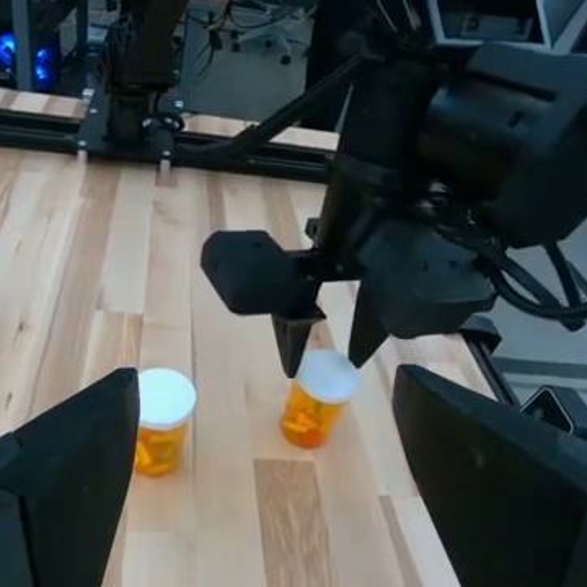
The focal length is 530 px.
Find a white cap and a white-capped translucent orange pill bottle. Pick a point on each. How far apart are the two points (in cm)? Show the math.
White cap: at (167, 393), depth ≈ 33.6 cm
White-capped translucent orange pill bottle: at (326, 382), depth ≈ 36.7 cm
Offset across the image ≈ 10.8 cm
Depth offset = 36.7 − 33.6 = 3.1 cm
Total distance = √(offset across the image² + depth offset²) = √(10.8² + 3.1²) = 11.2 cm
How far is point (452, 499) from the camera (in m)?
0.086
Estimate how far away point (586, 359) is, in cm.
189.2
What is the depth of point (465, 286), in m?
0.265
